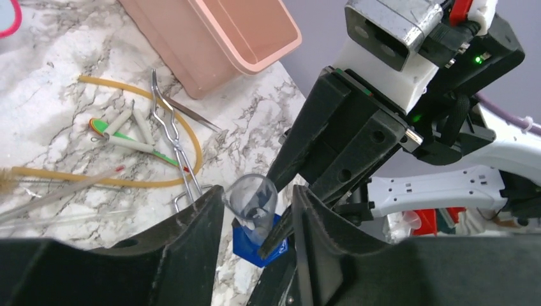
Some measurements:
To get the amber rubber tube near (23, 171) sliding away from the metal scissors near (173, 137), which side of it do I hit, left or right, camera view?
[A] right
[B] left
A
Which direction, left or right, is a sideways-moving arm going if it passes over the metal scissors near (173, 137) before the amber rubber tube near (23, 171)?
[A] right
[B] left
B
